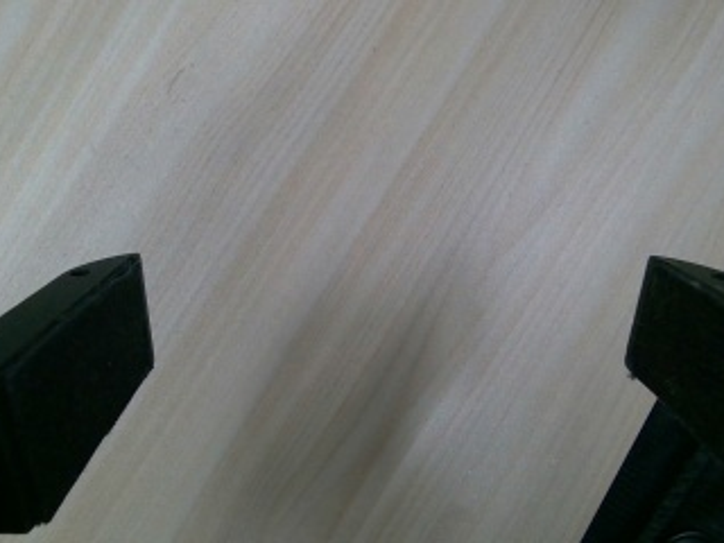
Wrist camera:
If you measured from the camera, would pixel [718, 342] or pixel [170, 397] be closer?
pixel [718, 342]

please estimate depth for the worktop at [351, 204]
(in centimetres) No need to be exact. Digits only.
15

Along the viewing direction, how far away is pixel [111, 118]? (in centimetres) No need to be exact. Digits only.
15

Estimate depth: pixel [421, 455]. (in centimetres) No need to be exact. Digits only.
15

